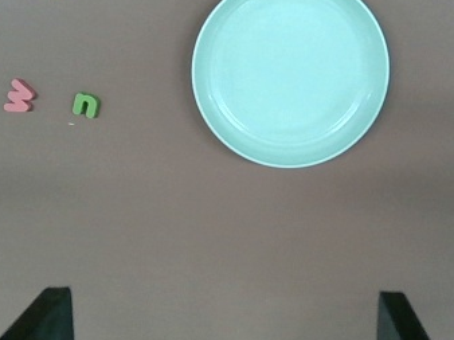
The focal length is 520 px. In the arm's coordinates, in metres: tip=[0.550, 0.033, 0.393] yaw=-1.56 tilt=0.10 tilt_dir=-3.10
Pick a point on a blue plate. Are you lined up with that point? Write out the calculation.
Blue plate: at (292, 54)
Where the gripper would land: (248, 90)
Gap right in the picture ≈ 0.046 m
Gap up in the picture ≈ 0.038 m
Picture right, in the arm's axes = (cos(yaw), sin(yaw)) = (cos(-1.56), sin(-1.56)) = (0.011, -1.000)
Picture up, in the arm's axes = (-sin(yaw), cos(yaw)) = (1.000, 0.011)
Move = gap right × picture right + gap up × picture up = 0.046 × (0.011, -1.000) + 0.038 × (1.000, 0.011) = (0.039, -0.046) m
Goal = tip + move = (0.550, 0.033) + (0.039, -0.046) = (0.589, -0.013) m
Length of the move = √(0.039² + (-0.046)²) = 0.060 m
Lined up (within 0.02 m)? 0.060 ≥ 0.02, so no
